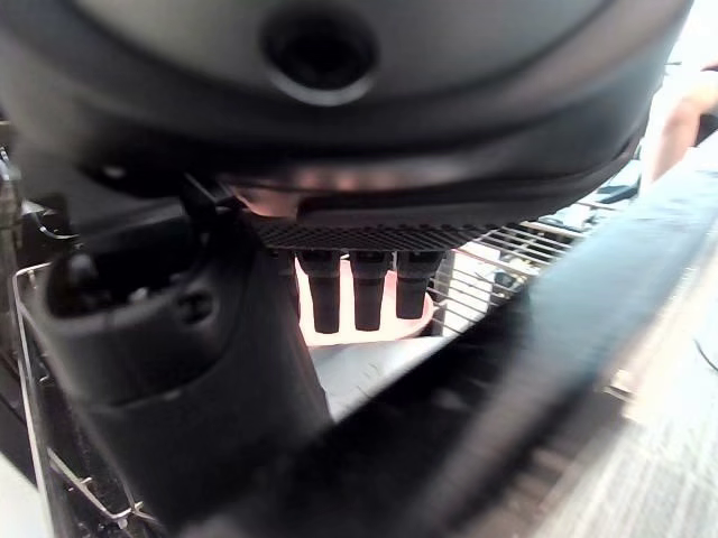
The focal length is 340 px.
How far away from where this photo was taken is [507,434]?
0.07m

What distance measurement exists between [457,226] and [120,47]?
6.3 centimetres

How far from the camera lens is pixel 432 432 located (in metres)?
0.07

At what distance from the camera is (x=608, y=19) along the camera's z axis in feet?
0.13

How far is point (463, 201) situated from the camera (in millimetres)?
65

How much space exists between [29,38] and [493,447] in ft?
0.32

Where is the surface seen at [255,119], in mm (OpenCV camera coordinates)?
(-14, -23, 47)

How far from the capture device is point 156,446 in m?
0.05

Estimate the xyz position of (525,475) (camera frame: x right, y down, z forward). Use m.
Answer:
(0.035, 0.041, 0.071)

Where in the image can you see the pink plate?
[346,333]

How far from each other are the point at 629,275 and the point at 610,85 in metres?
0.12

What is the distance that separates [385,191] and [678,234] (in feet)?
0.62

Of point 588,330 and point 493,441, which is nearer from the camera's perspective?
point 493,441

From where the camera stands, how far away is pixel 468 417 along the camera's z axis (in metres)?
0.08

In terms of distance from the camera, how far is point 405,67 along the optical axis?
43 millimetres

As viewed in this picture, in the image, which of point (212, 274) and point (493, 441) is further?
point (493, 441)

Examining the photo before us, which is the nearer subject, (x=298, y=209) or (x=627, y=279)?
(x=298, y=209)

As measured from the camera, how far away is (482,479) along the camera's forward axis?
0.07 m
